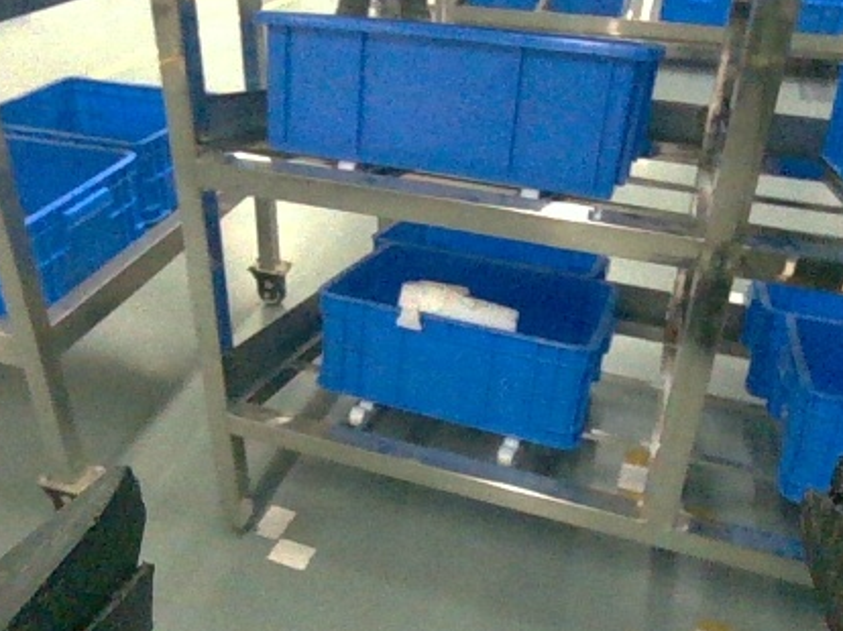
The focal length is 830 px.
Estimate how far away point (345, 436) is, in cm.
121.7
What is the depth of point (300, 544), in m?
1.383
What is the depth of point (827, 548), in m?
0.101
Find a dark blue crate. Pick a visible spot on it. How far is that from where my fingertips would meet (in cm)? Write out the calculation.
Where the fingertips would meet: pixel (485, 478), depth ≈ 10.0 cm
Dark blue crate: pixel (506, 383), depth ≈ 118.8 cm
Forward = object depth - fingertip depth = 118.8 - 10.0 = 108.8 cm
Right of the fingertips ≈ 12.4 cm
Down from the fingertips ≈ 10.9 cm
Total distance = √(forward² + right² + down²) = √(108.8² + 12.4² + 10.9²) = 110.0 cm
